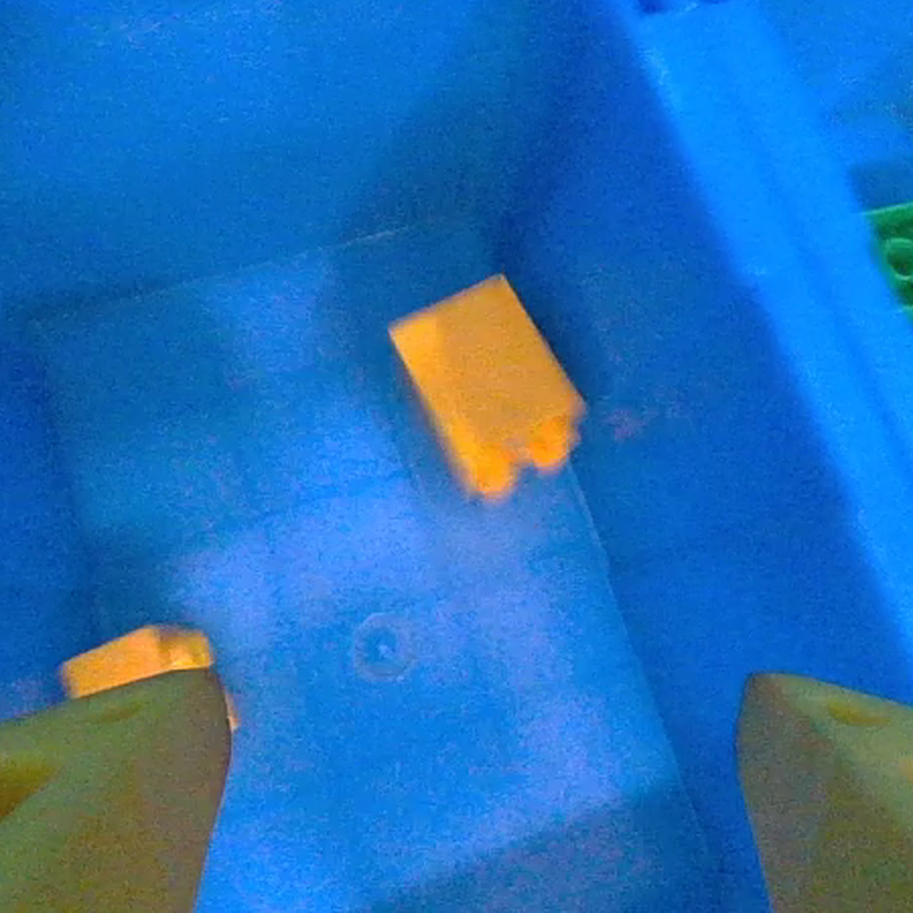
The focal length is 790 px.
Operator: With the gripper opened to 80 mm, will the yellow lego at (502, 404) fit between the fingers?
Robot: yes
